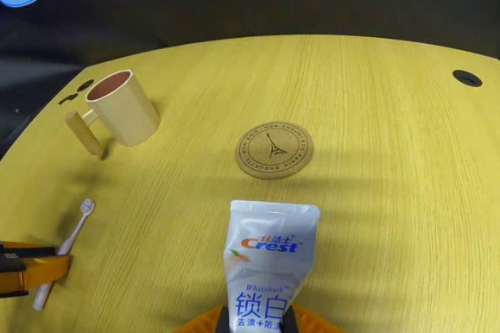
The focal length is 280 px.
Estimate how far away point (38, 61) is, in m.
0.543
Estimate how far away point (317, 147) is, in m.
0.323
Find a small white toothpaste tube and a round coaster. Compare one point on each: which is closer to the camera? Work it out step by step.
Small white toothpaste tube: at (273, 227), depth ≈ 14.0 cm
Round coaster: at (276, 145), depth ≈ 33.3 cm
Compare the depths: 14.0 < 33.3
Closer to the camera: small white toothpaste tube
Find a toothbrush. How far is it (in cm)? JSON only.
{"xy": [85, 205], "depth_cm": 32.3}
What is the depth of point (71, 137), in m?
0.459
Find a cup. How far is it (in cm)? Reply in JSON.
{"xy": [116, 97], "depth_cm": 31.8}
